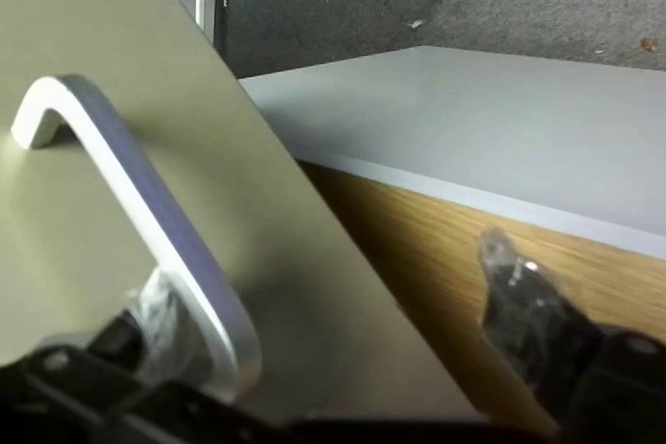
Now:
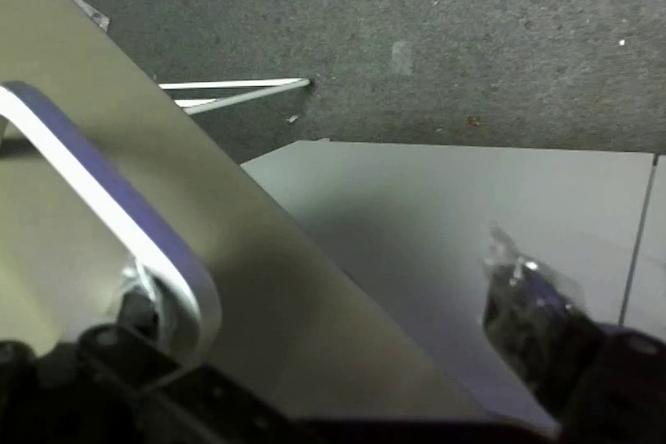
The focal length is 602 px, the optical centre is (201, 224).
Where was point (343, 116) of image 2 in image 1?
[480, 26]
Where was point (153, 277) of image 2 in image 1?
moved
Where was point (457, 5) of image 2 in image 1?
out of view
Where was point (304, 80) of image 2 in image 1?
out of view
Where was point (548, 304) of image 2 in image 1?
on the gripper
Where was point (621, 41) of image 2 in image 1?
out of view
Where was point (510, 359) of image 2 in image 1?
on the gripper
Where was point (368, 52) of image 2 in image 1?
out of view
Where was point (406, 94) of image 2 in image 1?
[567, 5]
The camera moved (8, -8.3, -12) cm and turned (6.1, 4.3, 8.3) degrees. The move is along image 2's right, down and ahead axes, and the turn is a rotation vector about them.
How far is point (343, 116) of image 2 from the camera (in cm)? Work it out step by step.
Same point in image 1: (480, 26)
Lens distortion: small
Corrected for the turn = (480, 26) rotated by (-6.1, -4.3, -8.3) degrees = (395, 67)
Shift in x = 395 - 343 = 52 px
Pixels from centre = 395 - 201 = 194 px
Depth = (focal length * move right - pixels from centre * move ahead) / shift = (602 * 8 - 194 * (-12)) / 52 = (4816 - (-2328)) / 52 = 7144 / 52 = 137.4 cm
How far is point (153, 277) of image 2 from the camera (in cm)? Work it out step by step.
Same point in image 1: it moved, so can't triangulate
Estimated depth: about 14.1 cm
